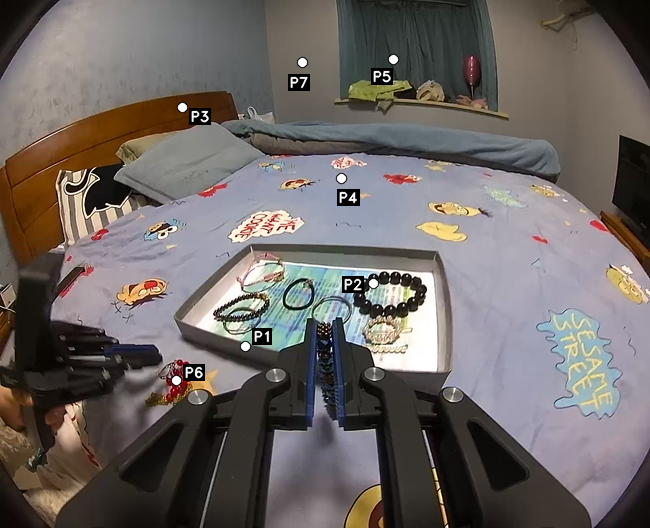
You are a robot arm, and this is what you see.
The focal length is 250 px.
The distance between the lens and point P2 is 32 cm.
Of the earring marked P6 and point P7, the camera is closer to the earring marked P6.
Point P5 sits 194 cm from the camera.
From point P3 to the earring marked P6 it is 166 cm.
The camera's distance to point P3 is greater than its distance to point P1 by 95 cm.
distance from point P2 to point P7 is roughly 252 cm
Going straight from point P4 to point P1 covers 69 cm.
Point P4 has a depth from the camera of 79 cm.
